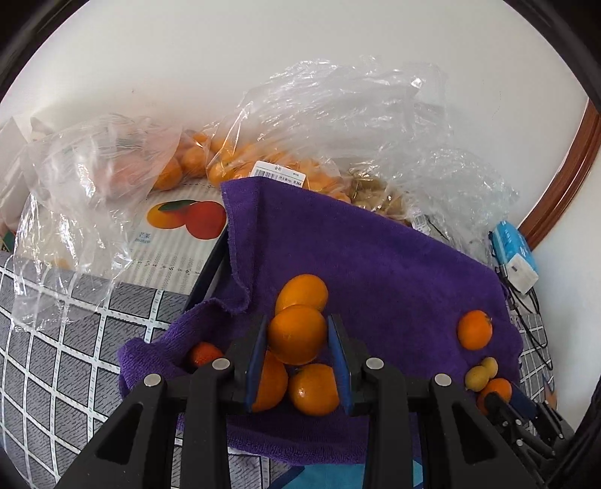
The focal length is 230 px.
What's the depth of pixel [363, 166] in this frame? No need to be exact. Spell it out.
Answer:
Two hundred sixty-four millimetres
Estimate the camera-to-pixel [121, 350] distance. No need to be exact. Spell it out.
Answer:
Eighty-four millimetres
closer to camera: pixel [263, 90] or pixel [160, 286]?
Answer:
Pixel [160, 286]
